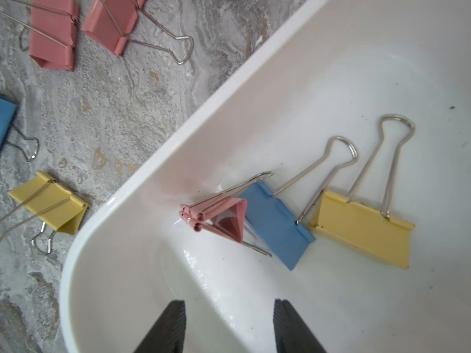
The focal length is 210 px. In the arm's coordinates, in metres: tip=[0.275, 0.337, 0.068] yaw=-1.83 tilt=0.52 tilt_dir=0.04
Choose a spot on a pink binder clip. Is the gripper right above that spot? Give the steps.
Pink binder clip: pixel (110, 20)
Going straight down, the gripper lands at: (245, 271)
Gap right in the image ~ -0.093 m
Gap up in the image ~ 0.161 m
Image right, in the arm's axes = (cos(yaw), sin(yaw)) = (cos(-1.83), sin(-1.83)) = (-0.256, -0.967)
Image up, in the arm's axes = (-sin(yaw), cos(yaw)) = (0.967, -0.256)
Move = gap right * image right + gap up * image up = -0.093 * (-0.256, -0.967) + 0.161 * (0.967, -0.256) = (0.179, 0.049) m
Goal = tip + move = (0.275, 0.337) + (0.179, 0.049) = (0.454, 0.386) m
Length of the move = sqrt(0.179**2 + 0.049**2) = 0.186 m
Lined up (within 0.02 m)? 0.186 >= 0.02, so no
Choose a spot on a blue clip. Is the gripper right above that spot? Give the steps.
Blue clip: pixel (287, 237)
Going straight down, the gripper lands at: (245, 271)
Gap right in the image ~ 0.027 m
Gap up in the image ~ 0.025 m
Image right, in the arm's axes = (cos(yaw), sin(yaw)) = (cos(-1.83), sin(-1.83)) = (-0.256, -0.967)
Image up, in the arm's axes = (-sin(yaw), cos(yaw)) = (0.967, -0.256)
Move = gap right * image right + gap up * image up = 0.027 * (-0.256, -0.967) + 0.025 * (0.967, -0.256) = (0.017, -0.033) m
Goal = tip + move = (0.275, 0.337) + (0.017, -0.033) = (0.292, 0.304) m
Length of the move = sqrt(0.017**2 + (-0.033)**2) = 0.037 m
Lined up (within 0.02 m)? 0.037 >= 0.02, so no
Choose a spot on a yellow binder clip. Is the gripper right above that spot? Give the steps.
Yellow binder clip: pixel (364, 227)
Going straight down, the gripper lands at: (245, 271)
Gap right in the image ~ 0.068 m
Gap up in the image ~ 0.032 m
Image right, in the arm's axes = (cos(yaw), sin(yaw)) = (cos(-1.83), sin(-1.83)) = (-0.256, -0.967)
Image up, in the arm's axes = (-sin(yaw), cos(yaw)) = (0.967, -0.256)
Move = gap right * image right + gap up * image up = 0.068 * (-0.256, -0.967) + 0.032 * (0.967, -0.256) = (0.014, -0.074) m
Goal = tip + move = (0.275, 0.337) + (0.014, -0.074) = (0.289, 0.263) m
Length of the move = sqrt(0.014**2 + (-0.074)**2) = 0.075 m
Lined up (within 0.02 m)? 0.075 >= 0.02, so no
